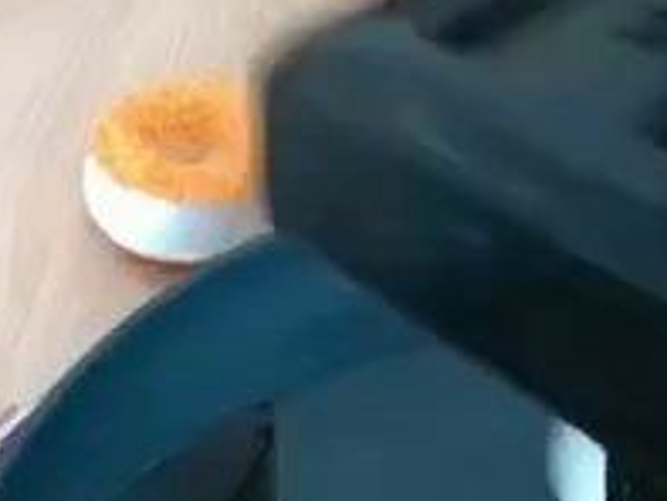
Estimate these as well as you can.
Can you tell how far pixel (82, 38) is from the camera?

about 30.6 centimeters

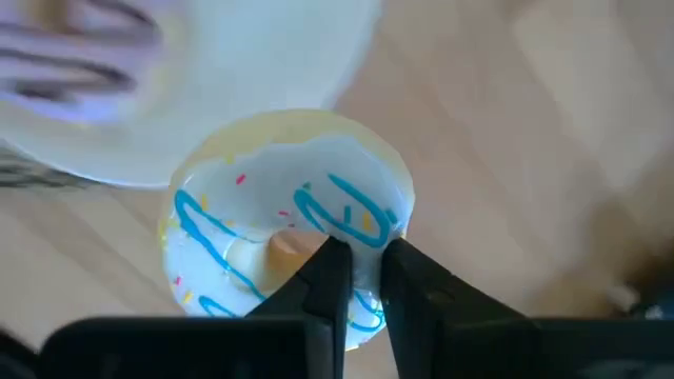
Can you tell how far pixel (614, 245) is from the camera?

about 20.0 centimeters

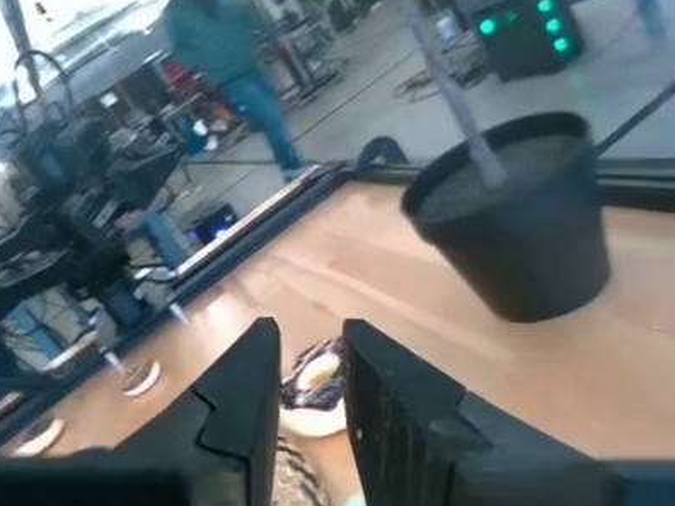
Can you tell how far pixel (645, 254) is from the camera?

about 37.2 centimeters

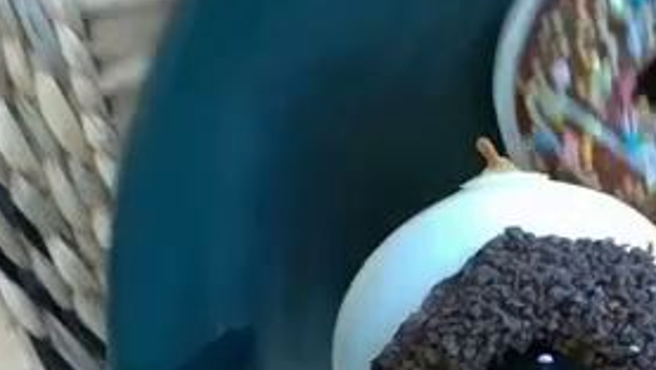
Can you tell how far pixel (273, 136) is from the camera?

about 11.3 centimeters

